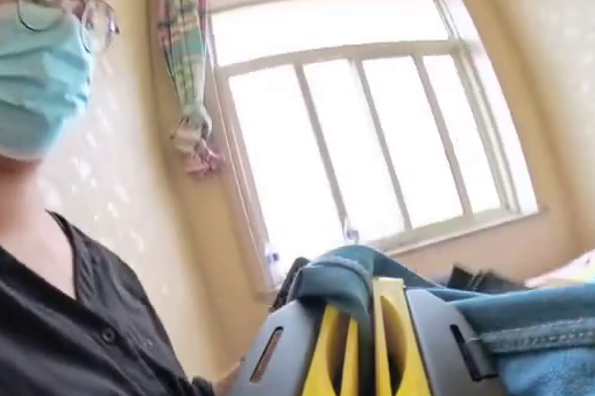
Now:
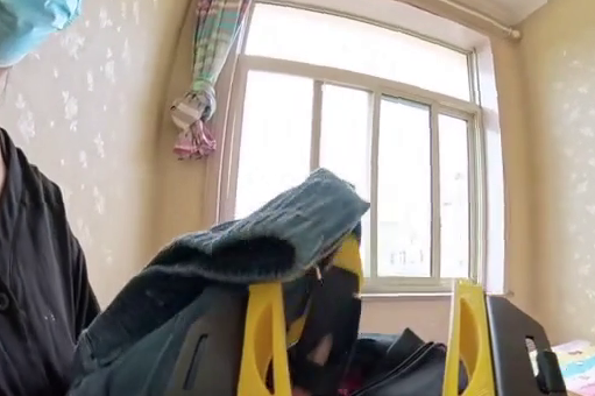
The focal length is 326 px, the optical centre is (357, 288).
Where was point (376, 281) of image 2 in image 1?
[412, 233]
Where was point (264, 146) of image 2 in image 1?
[269, 142]
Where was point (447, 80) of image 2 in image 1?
[420, 23]
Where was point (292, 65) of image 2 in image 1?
[267, 60]
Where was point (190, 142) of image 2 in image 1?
[200, 162]
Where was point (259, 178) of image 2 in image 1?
[276, 174]
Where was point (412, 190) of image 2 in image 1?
[421, 138]
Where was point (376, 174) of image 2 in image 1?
[382, 134]
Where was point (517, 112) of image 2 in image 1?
[498, 33]
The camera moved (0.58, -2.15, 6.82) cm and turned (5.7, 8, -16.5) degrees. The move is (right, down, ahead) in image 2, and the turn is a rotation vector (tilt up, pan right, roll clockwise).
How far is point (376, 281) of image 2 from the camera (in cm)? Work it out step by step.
Match in image 1: (412, 233)
Lens distortion: small
With the camera's turn undone = (412, 233) rotated by (-5.7, -8, 16.5) degrees = (375, 277)
Parallax in y = 277 - 281 = -4 px, too small to triangulate
Estimated depth ≈ 232.9 cm
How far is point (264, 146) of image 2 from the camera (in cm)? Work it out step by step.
Match in image 1: (269, 142)
Lens distortion: too large to triangulate
Estimated depth ≈ 207.2 cm
